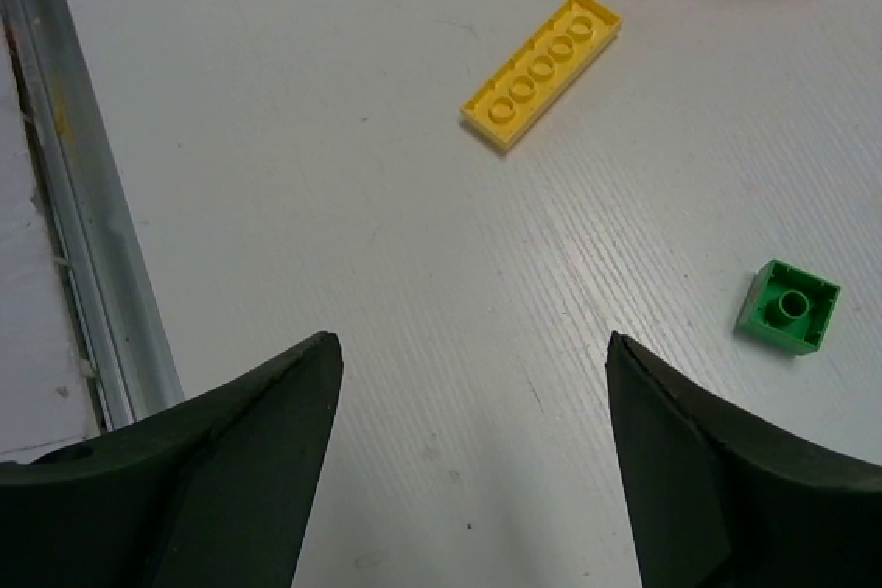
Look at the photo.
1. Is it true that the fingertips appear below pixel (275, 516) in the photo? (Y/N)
N
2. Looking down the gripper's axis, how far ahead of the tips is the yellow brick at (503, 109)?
about 19.0 centimeters
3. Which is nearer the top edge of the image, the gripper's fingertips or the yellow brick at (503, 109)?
the yellow brick at (503, 109)
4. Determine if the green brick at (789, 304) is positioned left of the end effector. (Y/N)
N
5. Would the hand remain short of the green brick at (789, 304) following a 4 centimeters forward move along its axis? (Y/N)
Y
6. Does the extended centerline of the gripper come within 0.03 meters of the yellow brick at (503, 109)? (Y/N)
N
